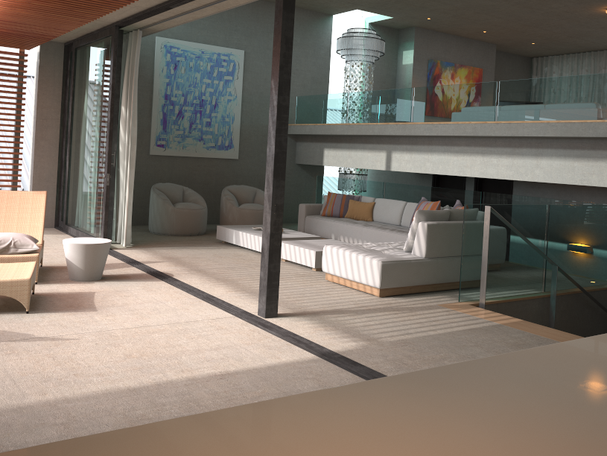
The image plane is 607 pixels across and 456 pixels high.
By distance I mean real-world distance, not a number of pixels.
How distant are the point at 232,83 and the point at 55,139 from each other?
332 centimetres

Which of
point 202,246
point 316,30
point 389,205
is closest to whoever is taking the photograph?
point 202,246

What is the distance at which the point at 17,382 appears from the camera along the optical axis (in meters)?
3.93

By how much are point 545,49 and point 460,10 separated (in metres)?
4.50

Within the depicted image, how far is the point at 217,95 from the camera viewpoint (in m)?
12.0

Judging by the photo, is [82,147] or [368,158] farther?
[368,158]

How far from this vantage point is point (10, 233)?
21.8ft

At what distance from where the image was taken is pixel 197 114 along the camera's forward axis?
11.8m

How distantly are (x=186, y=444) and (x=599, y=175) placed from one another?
762 centimetres

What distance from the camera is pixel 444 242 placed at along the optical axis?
6.97m

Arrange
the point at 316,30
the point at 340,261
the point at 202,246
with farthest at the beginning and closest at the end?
the point at 316,30, the point at 202,246, the point at 340,261

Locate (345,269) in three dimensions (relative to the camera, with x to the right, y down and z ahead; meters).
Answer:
(0.45, 0.43, 6.97)

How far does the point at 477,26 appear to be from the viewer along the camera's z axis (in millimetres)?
13404

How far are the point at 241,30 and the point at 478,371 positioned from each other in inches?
451

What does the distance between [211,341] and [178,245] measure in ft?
15.4

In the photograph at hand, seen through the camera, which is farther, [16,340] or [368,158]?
[368,158]

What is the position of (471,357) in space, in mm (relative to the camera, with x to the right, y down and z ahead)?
(1197, 917, 4767)

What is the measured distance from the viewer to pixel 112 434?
3.64ft

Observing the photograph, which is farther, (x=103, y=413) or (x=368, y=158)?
(x=368, y=158)

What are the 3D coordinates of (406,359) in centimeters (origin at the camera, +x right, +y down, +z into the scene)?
(71, 90, 464)

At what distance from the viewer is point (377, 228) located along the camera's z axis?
30.5 feet

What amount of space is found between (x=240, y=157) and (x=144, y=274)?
18.1ft

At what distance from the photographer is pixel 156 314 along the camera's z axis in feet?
18.4
